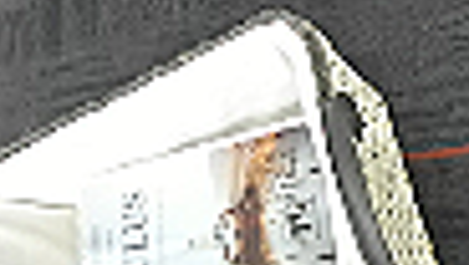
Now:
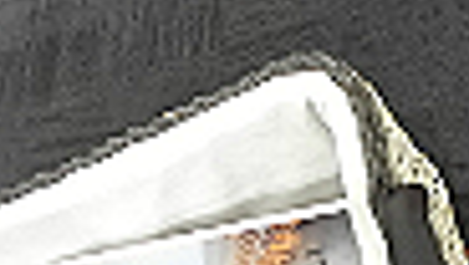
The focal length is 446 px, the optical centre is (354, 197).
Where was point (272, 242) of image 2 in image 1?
[257, 148]
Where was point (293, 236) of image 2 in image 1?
[272, 143]
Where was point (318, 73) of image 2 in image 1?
[282, 23]
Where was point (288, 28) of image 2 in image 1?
out of view
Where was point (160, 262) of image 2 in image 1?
[176, 169]
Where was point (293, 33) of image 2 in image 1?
out of view
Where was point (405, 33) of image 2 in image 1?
out of view
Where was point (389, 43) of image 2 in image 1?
out of view
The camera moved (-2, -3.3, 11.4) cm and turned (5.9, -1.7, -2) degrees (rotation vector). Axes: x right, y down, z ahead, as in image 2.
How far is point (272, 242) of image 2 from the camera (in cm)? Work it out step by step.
Same point in image 1: (257, 148)
Lens distortion: small
With the camera's turn undone = (257, 148) rotated by (-5.9, 1.7, 2) degrees = (272, 191)
Disparity in y = 191 - 242 = -51 px
Pixels from centre = 191 - 197 = -6 px
Depth = (focal length · move down - pixels from centre · move ahead) / disparity = (446 · (-3.3) - (-6) · 11.4) / (-51) = (-1471.8 - (-68.4)) / (-51) = -1403.4 / (-51) = 27.5 cm
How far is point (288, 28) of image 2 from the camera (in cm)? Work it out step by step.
Same point in image 1: out of view, so can't triangulate
Depth ≈ 42.8 cm
